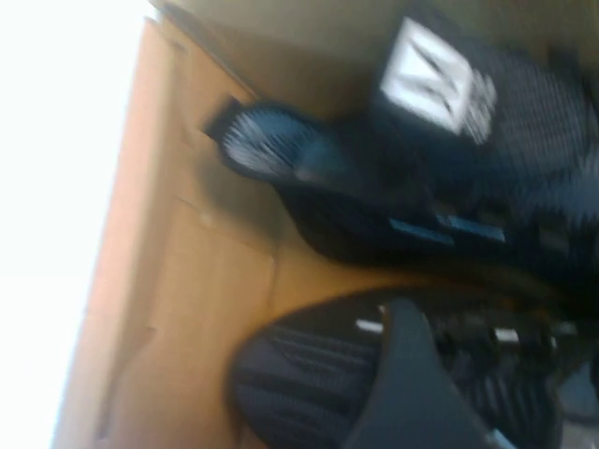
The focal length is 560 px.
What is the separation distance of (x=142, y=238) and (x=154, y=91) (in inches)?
2.76

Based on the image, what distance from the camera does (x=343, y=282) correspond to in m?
0.333

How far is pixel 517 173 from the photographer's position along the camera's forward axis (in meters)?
0.213

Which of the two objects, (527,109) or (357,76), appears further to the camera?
(357,76)

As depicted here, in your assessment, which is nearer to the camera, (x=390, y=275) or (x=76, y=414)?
(x=76, y=414)

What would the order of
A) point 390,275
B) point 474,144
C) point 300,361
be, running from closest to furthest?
point 474,144
point 300,361
point 390,275

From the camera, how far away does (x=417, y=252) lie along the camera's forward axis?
27.8 centimetres

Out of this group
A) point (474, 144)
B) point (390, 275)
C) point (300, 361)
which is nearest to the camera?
point (474, 144)

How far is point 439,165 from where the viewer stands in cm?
22.0

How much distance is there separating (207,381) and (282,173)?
0.375ft

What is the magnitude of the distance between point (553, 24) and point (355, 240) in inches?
5.09

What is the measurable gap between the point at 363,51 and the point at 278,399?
167 mm

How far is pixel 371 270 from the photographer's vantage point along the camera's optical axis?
1.080 feet

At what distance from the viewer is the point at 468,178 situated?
220 millimetres

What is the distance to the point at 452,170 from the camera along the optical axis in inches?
8.66

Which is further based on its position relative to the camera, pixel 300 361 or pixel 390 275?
pixel 390 275

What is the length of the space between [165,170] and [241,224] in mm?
60

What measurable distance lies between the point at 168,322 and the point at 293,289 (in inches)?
3.52

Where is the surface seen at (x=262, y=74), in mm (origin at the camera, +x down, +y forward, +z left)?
(-84, 303, 16)

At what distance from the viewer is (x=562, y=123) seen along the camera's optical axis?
213 mm

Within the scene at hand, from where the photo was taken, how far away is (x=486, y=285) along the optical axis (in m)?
0.283

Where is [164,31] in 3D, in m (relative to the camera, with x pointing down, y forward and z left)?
(-0.095, 0.271, 0.061)

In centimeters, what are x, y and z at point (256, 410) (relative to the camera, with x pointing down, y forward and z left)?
(8.4, 26.6, 1.6)
